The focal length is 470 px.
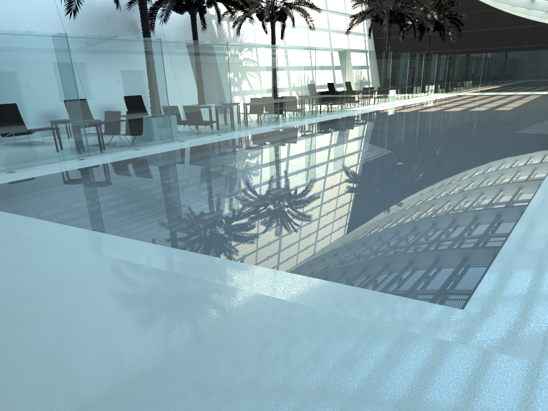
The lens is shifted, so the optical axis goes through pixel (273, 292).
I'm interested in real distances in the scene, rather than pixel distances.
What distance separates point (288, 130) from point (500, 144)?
7065 mm

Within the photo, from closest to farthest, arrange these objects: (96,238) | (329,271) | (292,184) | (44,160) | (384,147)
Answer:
(329,271), (96,238), (292,184), (44,160), (384,147)

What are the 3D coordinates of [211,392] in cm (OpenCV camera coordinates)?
(-35, 56, 262)

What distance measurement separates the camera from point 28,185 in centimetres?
853

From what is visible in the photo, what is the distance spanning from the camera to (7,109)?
31.4ft

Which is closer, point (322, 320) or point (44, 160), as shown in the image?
point (322, 320)

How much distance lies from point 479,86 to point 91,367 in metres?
38.8

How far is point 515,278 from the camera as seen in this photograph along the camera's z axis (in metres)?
3.96

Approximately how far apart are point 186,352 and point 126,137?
10.6m

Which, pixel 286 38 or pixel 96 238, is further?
pixel 286 38

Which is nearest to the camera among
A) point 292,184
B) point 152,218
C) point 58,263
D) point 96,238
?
point 58,263

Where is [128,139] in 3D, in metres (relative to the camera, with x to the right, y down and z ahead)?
(-3.81, -4.00, 12.20)

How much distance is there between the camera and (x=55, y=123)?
10.5m

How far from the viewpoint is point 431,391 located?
2.55 meters

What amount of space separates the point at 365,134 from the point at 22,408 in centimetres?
1332

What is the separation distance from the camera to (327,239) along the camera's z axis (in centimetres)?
512

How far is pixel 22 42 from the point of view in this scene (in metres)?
9.57

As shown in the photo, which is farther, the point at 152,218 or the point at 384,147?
the point at 384,147

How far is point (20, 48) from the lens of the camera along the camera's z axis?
31.3ft

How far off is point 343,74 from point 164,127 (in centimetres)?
1147

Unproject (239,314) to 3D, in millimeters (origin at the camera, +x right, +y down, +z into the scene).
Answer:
(-257, 164, 3471)

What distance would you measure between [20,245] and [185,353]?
10.6 ft

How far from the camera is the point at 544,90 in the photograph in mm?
32353
